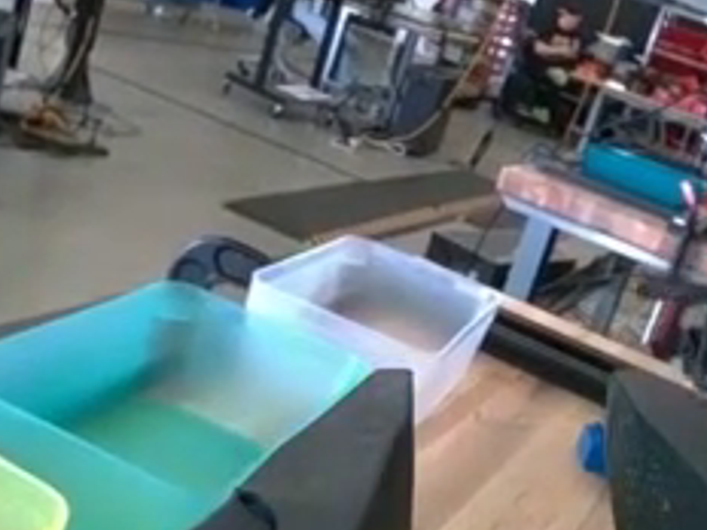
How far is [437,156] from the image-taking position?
5.686 metres

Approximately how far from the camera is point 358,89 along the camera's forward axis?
579.8cm

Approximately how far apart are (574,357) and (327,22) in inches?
198.88

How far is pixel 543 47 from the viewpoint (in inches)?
210.40

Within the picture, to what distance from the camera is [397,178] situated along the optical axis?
573.5 centimetres

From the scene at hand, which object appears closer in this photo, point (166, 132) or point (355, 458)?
point (355, 458)

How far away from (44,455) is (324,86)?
5.656 m

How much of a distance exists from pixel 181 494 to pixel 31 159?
4023 mm

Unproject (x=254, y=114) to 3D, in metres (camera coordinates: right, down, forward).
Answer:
(-0.595, -0.934, 6.174)

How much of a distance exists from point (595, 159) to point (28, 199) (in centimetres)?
234.5

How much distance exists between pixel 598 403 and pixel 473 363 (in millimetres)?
102

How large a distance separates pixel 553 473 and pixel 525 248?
1300 mm

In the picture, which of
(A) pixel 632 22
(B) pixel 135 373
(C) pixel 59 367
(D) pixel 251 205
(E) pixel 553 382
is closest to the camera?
(C) pixel 59 367

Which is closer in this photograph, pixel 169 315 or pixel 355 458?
pixel 355 458

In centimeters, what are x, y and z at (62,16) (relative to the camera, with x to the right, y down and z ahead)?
(-154.5, -133.5, 541.7)

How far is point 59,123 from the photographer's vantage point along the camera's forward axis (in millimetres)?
4619

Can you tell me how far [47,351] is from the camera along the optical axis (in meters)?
0.446

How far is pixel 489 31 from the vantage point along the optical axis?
17.384 feet

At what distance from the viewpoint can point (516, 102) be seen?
545.3 centimetres

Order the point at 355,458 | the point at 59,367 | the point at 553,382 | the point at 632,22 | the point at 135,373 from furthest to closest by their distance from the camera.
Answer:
the point at 632,22
the point at 553,382
the point at 135,373
the point at 59,367
the point at 355,458

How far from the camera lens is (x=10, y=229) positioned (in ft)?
10.933

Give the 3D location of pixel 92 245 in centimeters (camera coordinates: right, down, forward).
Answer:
(-86.8, -6.8, 341.6)

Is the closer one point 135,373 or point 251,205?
point 135,373
